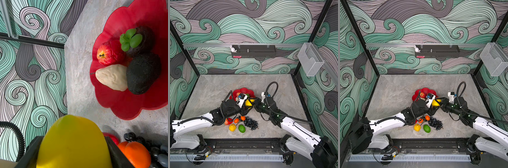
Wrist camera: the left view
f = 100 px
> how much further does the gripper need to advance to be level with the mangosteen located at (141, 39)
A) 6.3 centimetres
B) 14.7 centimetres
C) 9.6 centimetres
B) 14.7 centimetres
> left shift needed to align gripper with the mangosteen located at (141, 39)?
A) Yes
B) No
B) No
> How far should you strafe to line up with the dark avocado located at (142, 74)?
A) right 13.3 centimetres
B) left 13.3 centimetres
A) right 13.3 centimetres
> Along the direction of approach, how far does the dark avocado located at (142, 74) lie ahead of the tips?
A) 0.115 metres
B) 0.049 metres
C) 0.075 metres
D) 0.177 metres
A) 0.115 metres
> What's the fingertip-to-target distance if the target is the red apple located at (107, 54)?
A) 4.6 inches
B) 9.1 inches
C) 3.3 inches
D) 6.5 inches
B) 9.1 inches
